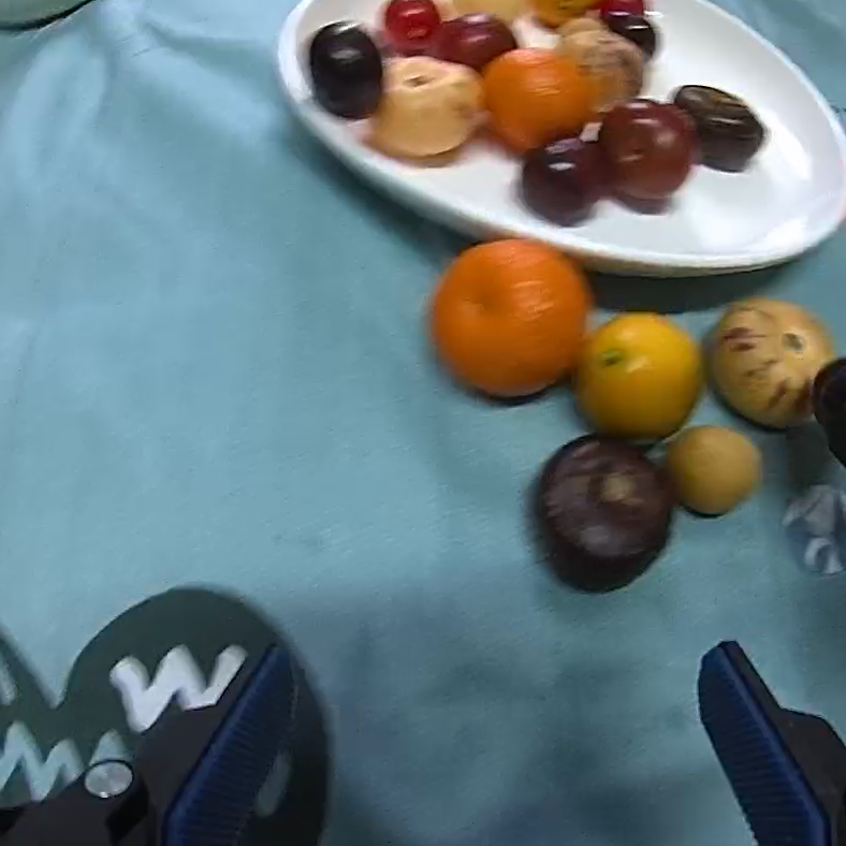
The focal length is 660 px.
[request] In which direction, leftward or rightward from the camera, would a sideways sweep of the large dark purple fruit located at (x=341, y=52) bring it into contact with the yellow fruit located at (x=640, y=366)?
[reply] rightward
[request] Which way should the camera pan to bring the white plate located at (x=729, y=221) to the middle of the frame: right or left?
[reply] right
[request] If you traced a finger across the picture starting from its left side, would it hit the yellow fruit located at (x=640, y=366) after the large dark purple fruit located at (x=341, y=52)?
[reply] yes
